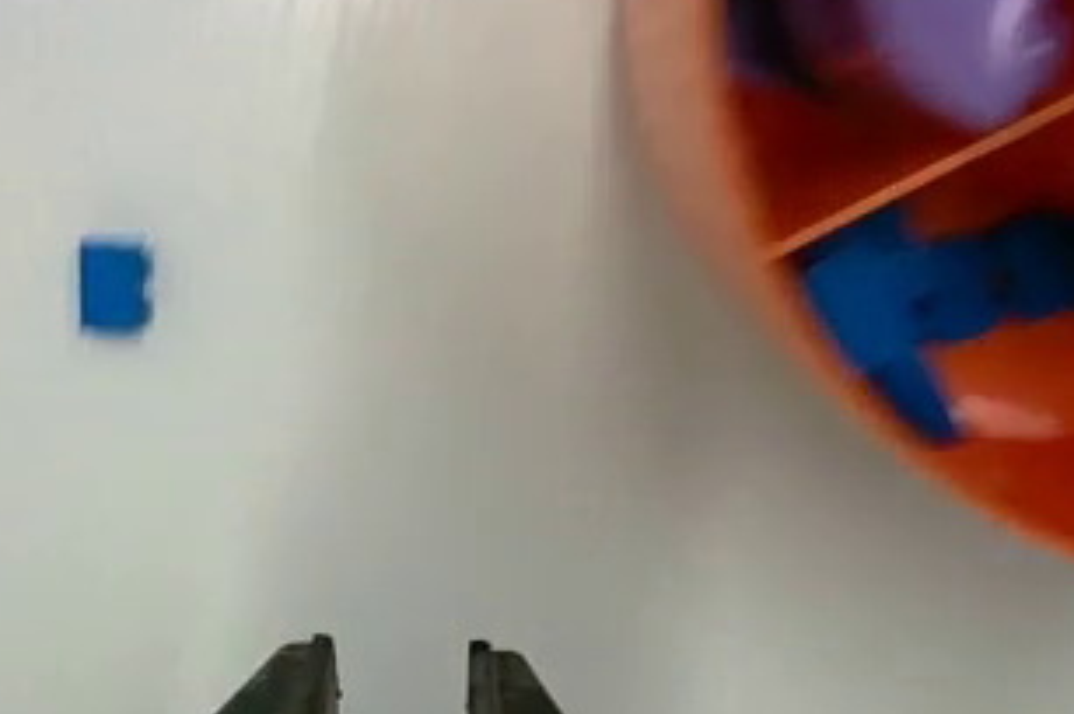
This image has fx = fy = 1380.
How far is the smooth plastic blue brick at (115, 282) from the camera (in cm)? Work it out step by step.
Actual span: about 1.6 cm
Opposite edges: (115, 243), (115, 334)
Span in the image = 334 - 243 = 91 px
Distance = focal length * actual span / span in the image = 1380 * 1.6 / 91 = 24.3 cm
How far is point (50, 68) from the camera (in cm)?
23.4
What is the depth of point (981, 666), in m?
0.268
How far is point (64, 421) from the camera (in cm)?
25.2
